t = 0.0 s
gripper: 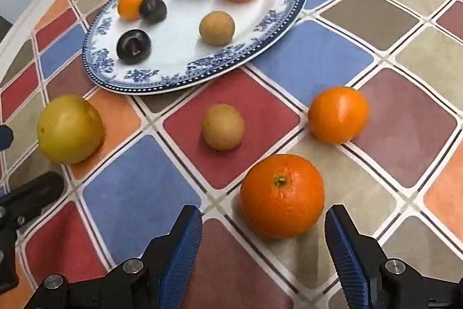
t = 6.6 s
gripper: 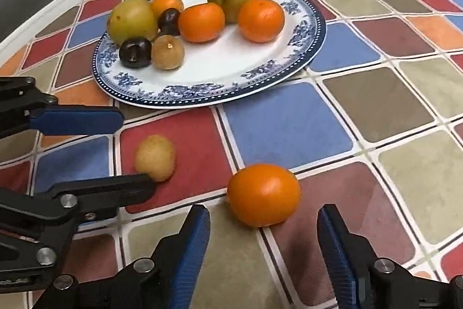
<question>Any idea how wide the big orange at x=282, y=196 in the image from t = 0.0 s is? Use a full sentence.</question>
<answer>Width-wise, the big orange at x=282, y=196 in the image from t = 0.0 s comes in at 1.6 inches.</answer>
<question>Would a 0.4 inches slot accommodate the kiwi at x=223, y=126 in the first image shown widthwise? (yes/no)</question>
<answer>no</answer>
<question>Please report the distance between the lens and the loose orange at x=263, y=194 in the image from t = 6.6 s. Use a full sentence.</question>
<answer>The image puts the loose orange at x=263, y=194 in the image from t = 6.6 s at a depth of 4.9 inches.</answer>
